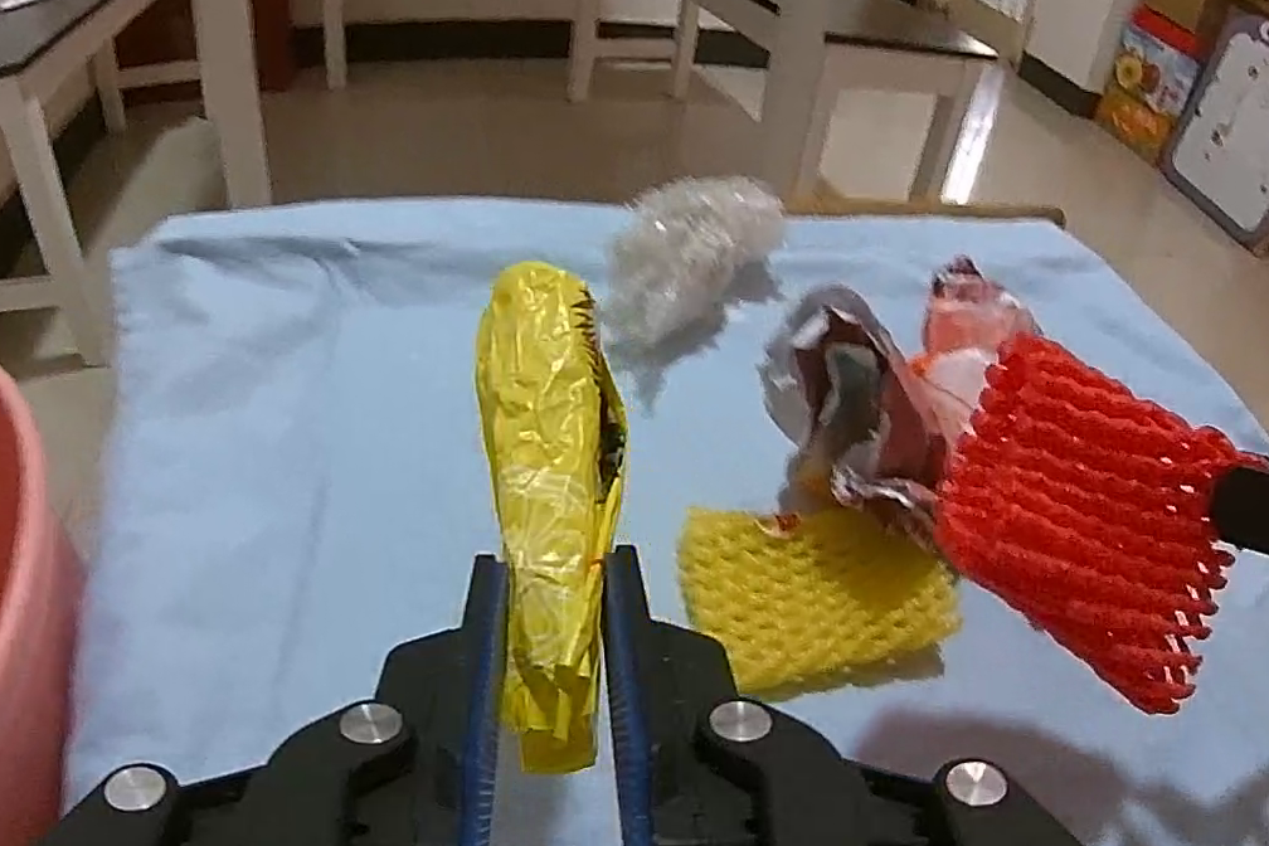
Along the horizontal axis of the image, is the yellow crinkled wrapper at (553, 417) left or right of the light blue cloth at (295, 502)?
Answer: right
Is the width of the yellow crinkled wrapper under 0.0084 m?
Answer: no
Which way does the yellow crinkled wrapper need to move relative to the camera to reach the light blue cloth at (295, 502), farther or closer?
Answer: farther
